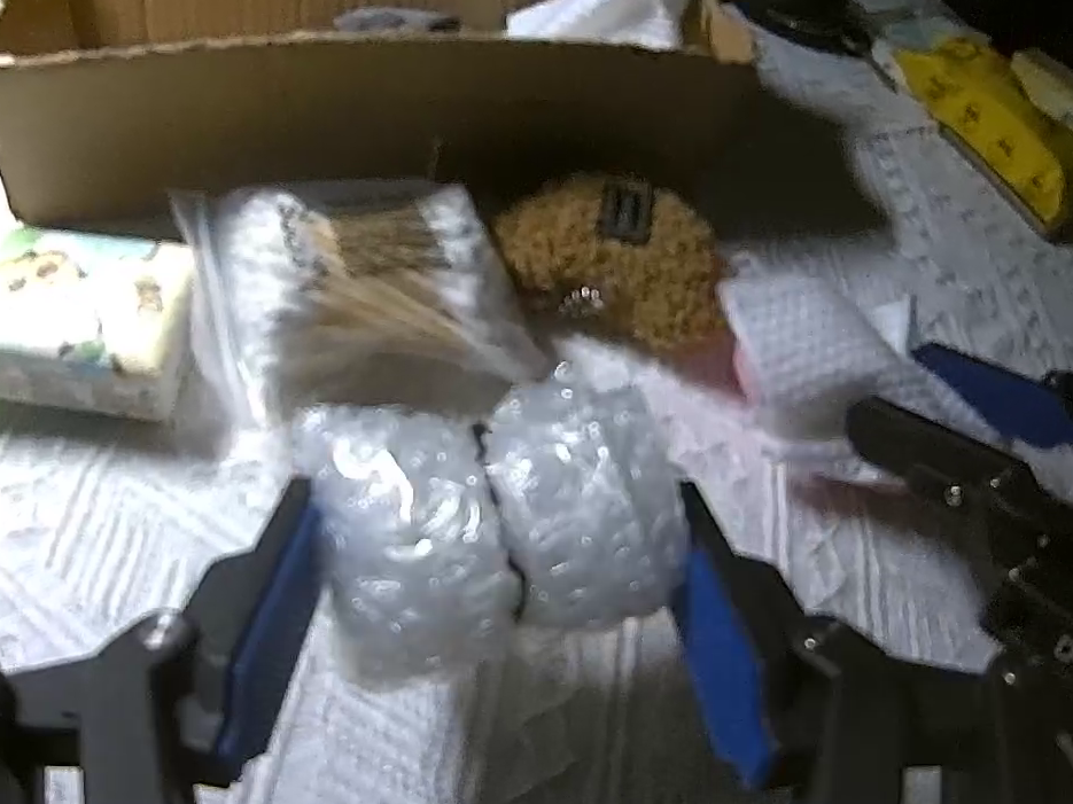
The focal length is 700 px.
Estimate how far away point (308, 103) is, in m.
0.191
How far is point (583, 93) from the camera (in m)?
0.213
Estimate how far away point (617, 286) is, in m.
0.201
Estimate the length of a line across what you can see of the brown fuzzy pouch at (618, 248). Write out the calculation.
True size: about 5.2 cm
Edges: (589, 332), (642, 180)
Size in pixels = sqrt((642 - 589)^2 + (332 - 180)^2) = 161 px
